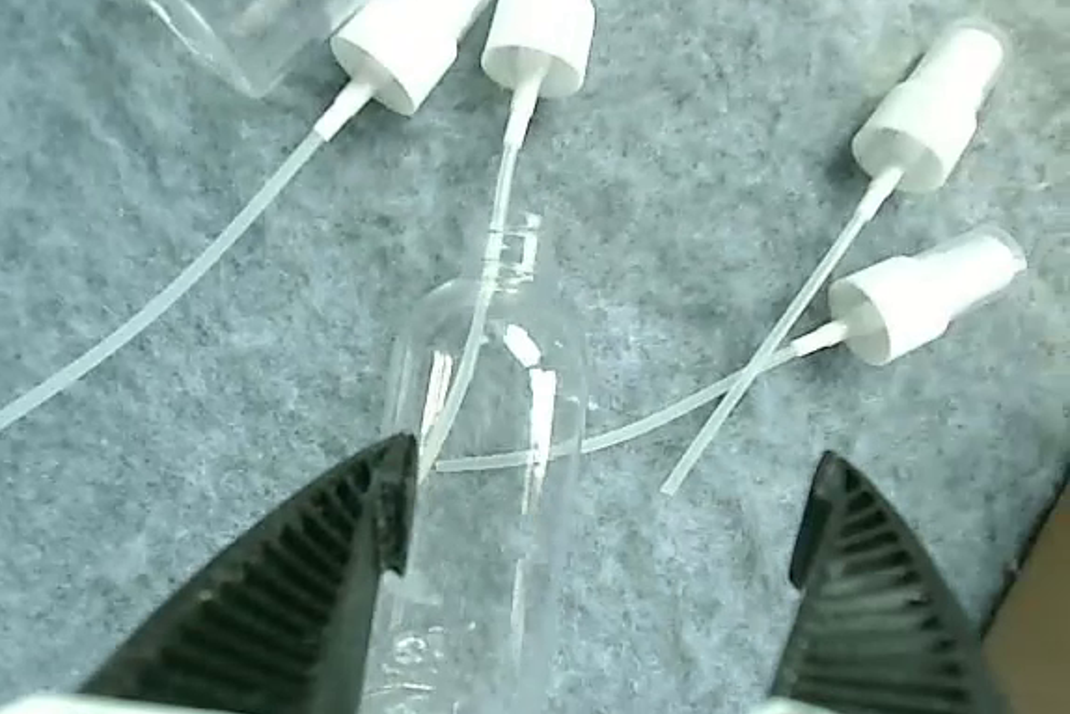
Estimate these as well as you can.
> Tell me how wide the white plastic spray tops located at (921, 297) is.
1.9 cm
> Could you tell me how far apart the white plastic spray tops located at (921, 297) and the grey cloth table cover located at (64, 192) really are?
19.4 cm
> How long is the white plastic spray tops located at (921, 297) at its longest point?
4.8 cm
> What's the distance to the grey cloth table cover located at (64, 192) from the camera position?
18.0 cm
